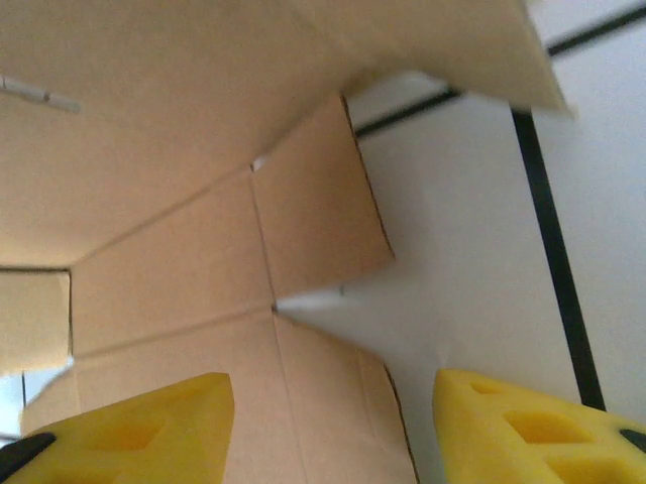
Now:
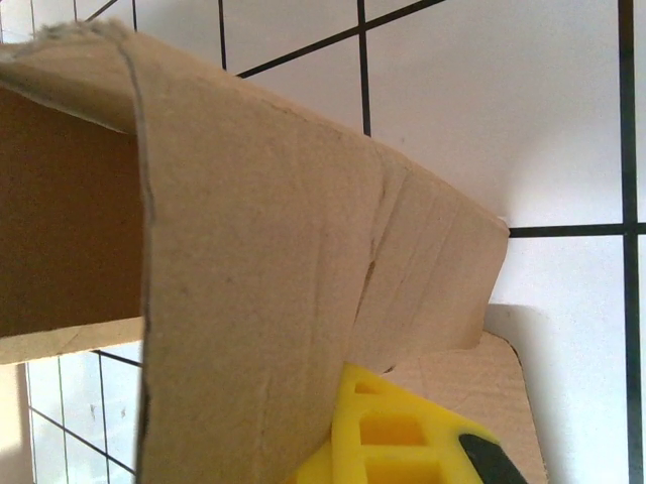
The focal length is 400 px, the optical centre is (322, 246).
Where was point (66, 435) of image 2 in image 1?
out of view
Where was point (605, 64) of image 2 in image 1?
out of view
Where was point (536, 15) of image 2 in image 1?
out of view
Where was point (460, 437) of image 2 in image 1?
on the gripper
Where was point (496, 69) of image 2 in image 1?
out of view
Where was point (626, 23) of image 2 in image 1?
out of view
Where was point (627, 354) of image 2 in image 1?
[550, 256]
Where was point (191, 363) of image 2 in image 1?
moved
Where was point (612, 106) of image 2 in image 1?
out of view
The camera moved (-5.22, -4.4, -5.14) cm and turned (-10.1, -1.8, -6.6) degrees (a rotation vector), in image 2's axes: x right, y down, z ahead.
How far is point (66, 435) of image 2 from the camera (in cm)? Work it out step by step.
Same point in image 1: out of view, so can't triangulate
Depth ≈ 43.5 cm
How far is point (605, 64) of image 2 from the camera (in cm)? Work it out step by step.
Same point in image 1: out of view, so can't triangulate
Depth ≈ 13.5 cm
